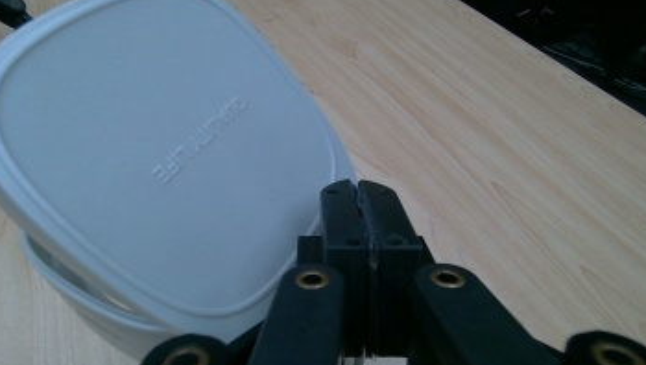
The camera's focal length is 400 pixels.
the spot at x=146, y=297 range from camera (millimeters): 86
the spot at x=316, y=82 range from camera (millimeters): 347
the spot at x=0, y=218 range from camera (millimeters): 234
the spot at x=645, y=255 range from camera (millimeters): 252
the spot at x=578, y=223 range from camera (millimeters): 265
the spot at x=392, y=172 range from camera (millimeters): 283
